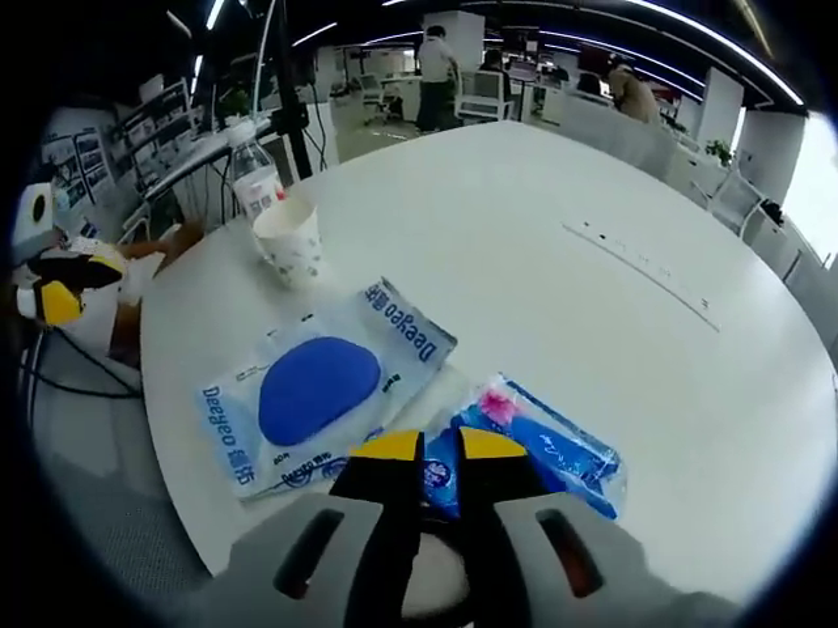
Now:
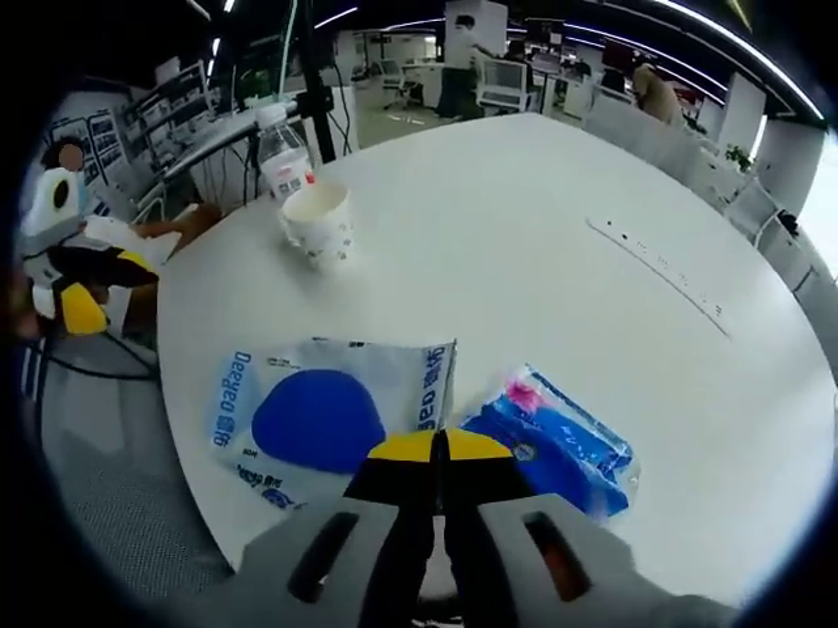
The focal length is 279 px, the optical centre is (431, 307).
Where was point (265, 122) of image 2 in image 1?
[236, 141]
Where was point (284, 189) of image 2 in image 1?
[256, 206]
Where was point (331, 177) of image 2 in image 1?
[302, 193]
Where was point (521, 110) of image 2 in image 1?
[499, 119]
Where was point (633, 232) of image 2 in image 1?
[611, 231]
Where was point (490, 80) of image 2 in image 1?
[467, 91]
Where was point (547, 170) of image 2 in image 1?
[522, 176]
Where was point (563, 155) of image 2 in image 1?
[539, 160]
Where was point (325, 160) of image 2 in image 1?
[302, 176]
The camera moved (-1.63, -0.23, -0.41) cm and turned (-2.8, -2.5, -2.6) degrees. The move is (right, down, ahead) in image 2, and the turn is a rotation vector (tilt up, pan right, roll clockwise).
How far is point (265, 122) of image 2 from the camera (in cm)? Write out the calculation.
In image 1: (236, 141)
Lens distortion: too large to triangulate
Depth ~ 19.7 cm
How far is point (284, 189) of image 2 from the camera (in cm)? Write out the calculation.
In image 1: (256, 206)
Lens distortion: too large to triangulate
Depth ~ 24.8 cm
